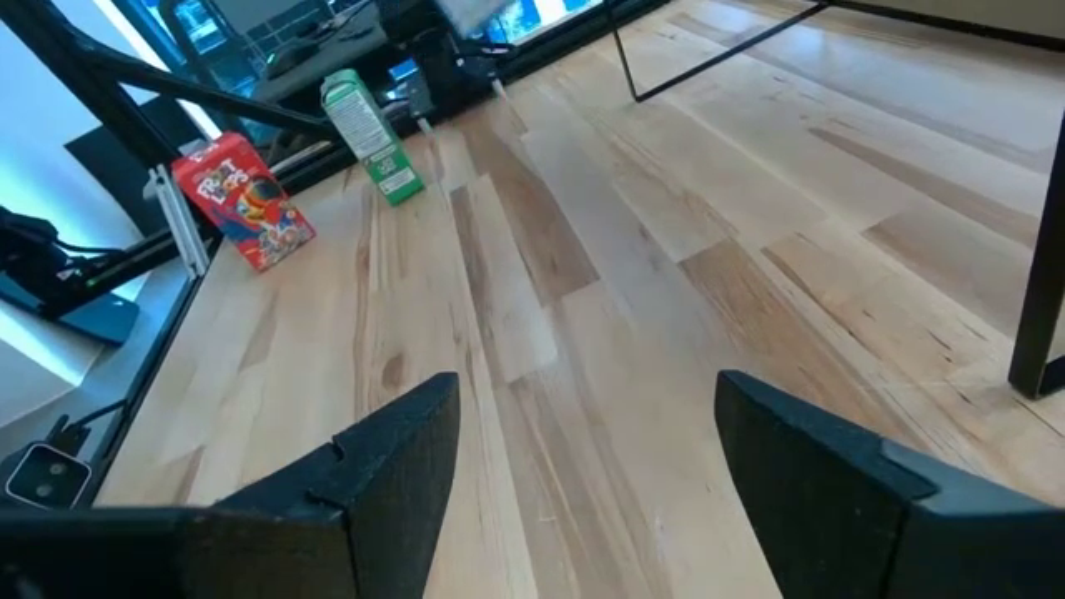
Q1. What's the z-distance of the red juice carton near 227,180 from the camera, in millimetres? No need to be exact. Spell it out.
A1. Five hundred twenty-seven millimetres.

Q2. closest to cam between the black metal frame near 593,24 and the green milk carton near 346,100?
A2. The green milk carton.

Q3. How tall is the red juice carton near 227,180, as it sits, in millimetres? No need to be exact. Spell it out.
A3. One hundred twenty millimetres.

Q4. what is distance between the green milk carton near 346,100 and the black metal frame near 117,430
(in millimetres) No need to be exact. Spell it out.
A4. Three hundred fifty millimetres.

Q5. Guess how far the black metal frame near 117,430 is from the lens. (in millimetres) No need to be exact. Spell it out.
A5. Four hundred fifty-five millimetres.

